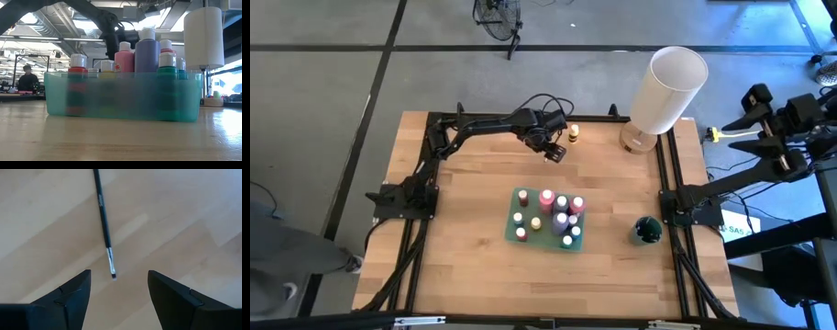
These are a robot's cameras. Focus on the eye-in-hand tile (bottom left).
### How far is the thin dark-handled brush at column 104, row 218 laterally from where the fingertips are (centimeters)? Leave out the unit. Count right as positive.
-1.2

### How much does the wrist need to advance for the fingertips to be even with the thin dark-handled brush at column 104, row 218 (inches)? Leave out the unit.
2.4

